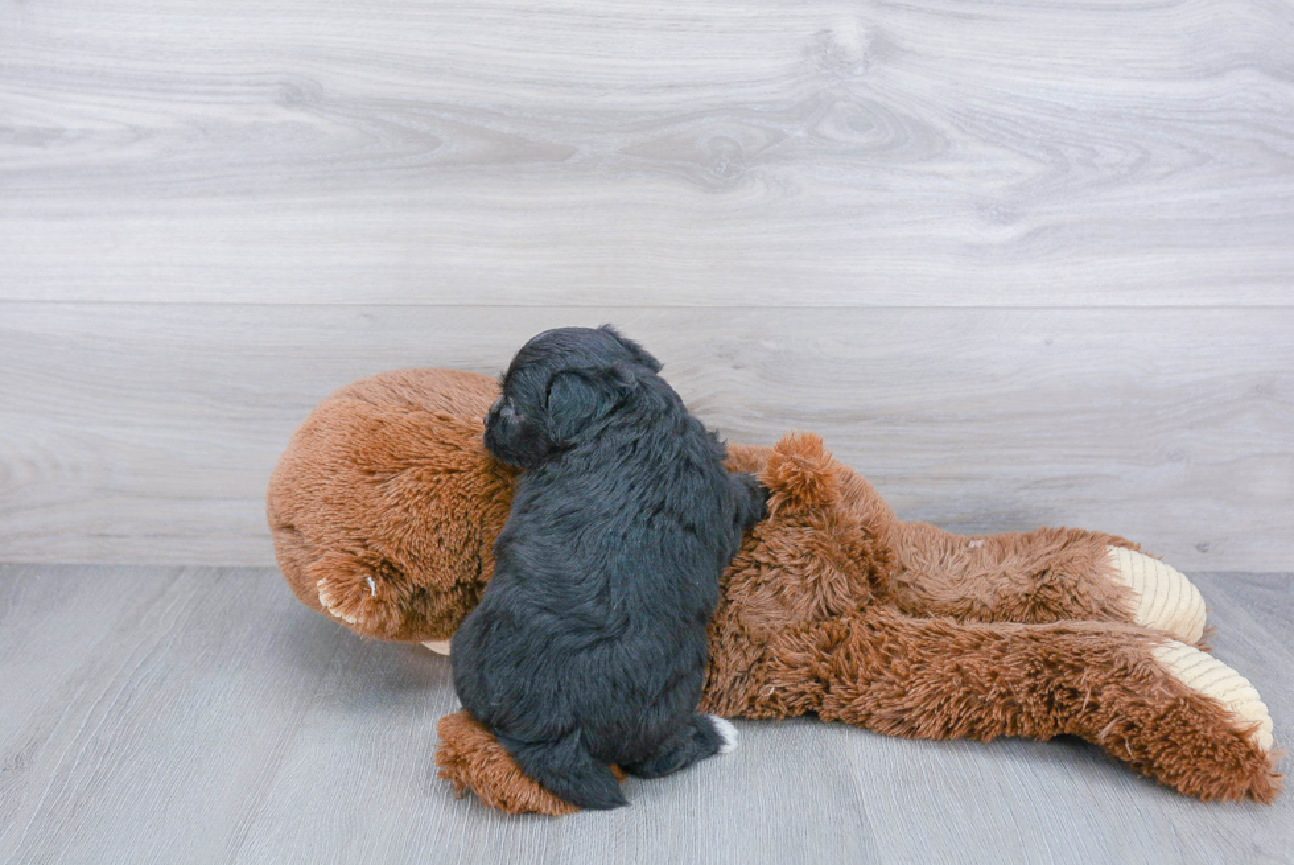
To grasp the black puppy at (601, 568), what opening width is needed?

It measures about 106 millimetres.

Judging from the image, how far is the brown stuffed animal at (783, 600) from the black puppy at (601, 568)?

roughly 124 millimetres

Longest side of the brown stuffed animal at (783, 600) — how long?

That's around 522 millimetres.

What depth would a depth sensor at the camera report for the brown stuffed animal at (783, 600)?

Approximately 698 millimetres.

